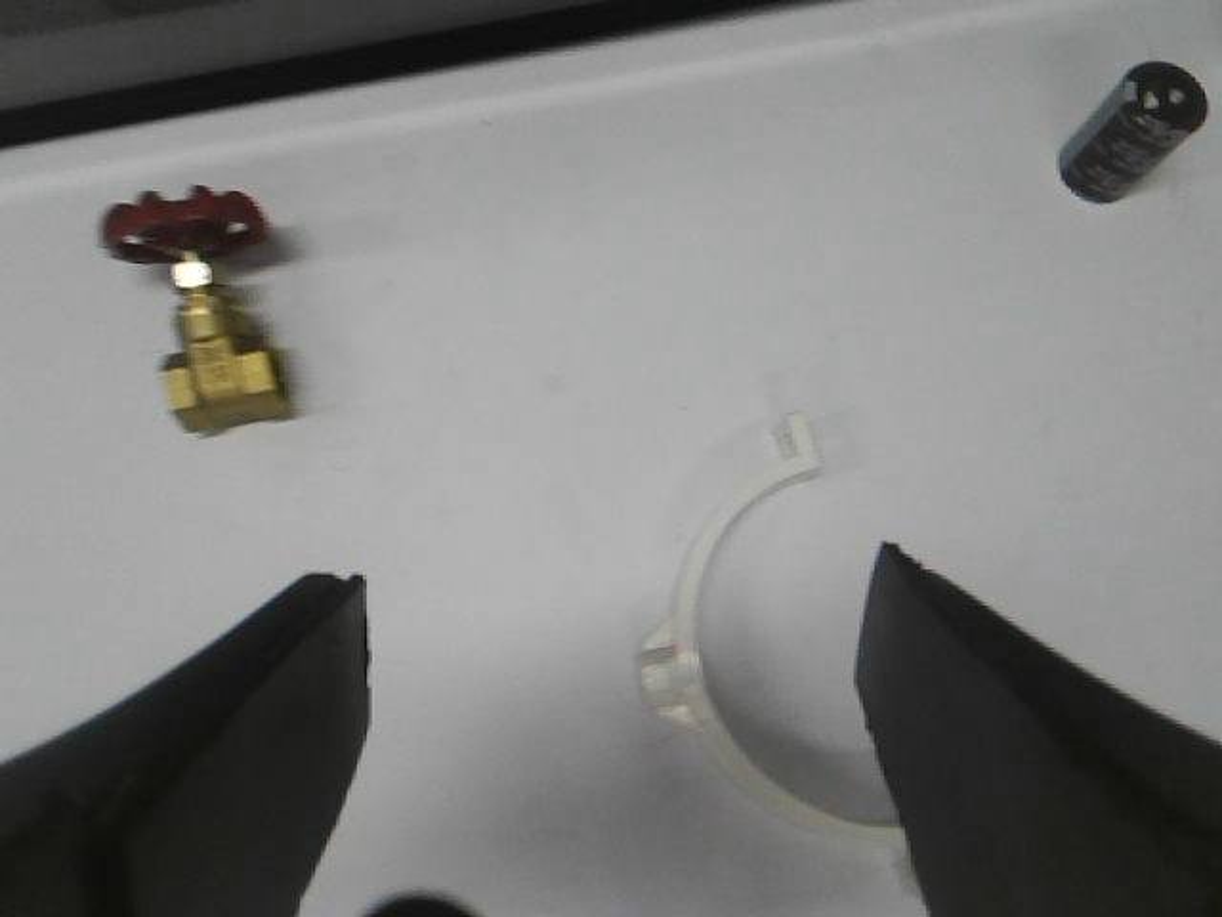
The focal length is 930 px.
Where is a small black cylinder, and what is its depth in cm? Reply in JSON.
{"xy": [1156, 106], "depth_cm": 31.9}
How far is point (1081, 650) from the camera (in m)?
0.309
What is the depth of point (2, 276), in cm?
33.1
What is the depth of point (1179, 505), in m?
0.325
